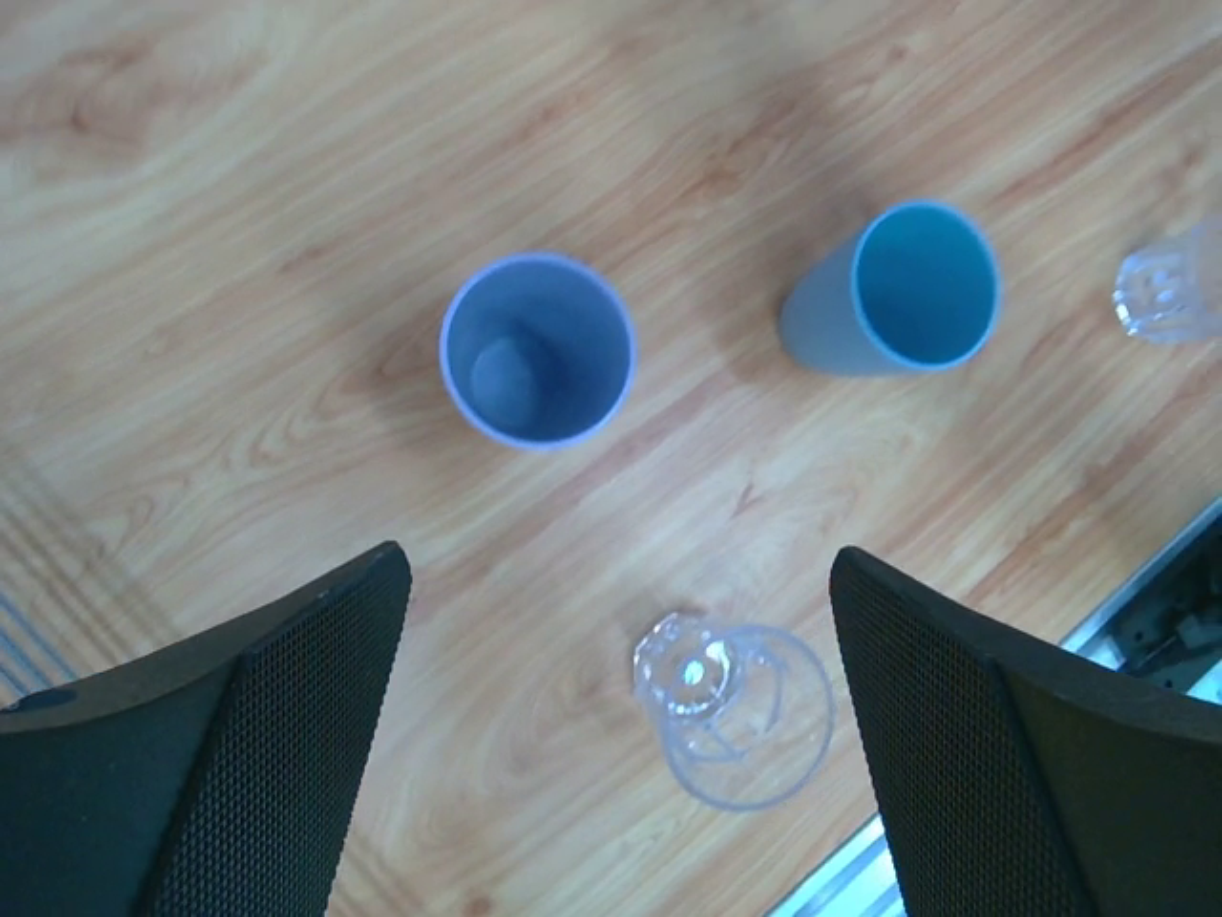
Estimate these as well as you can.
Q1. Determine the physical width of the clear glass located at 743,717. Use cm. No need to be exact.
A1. roughly 10 cm

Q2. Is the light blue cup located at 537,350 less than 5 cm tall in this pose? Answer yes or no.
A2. no

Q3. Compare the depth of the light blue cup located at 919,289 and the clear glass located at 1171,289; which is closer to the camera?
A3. the light blue cup

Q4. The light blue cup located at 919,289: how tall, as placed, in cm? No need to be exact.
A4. roughly 10 cm

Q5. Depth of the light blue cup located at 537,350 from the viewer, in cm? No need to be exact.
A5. roughly 40 cm

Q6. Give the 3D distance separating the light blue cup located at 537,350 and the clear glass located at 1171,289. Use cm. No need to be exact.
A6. roughly 41 cm

